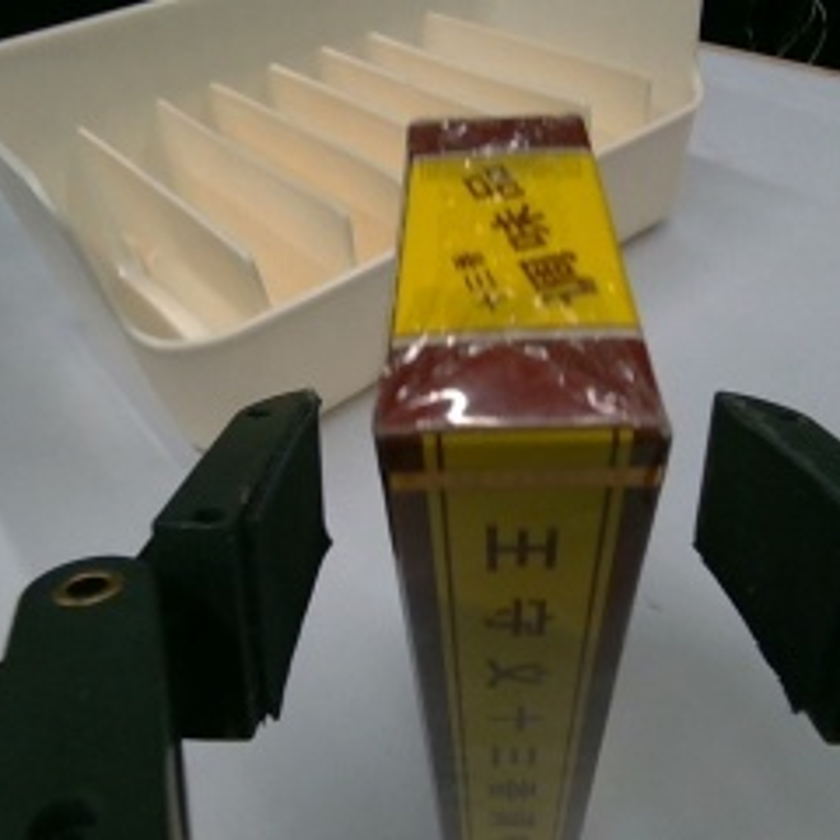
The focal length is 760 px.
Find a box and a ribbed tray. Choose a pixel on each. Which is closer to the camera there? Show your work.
Box: at (512, 435), depth ≈ 5.9 cm
Ribbed tray: at (232, 351), depth ≈ 19.2 cm
Comparison: 5.9 < 19.2
Closer to the camera: box
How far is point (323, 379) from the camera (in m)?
0.22
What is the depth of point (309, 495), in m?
0.09
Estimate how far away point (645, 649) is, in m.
0.18
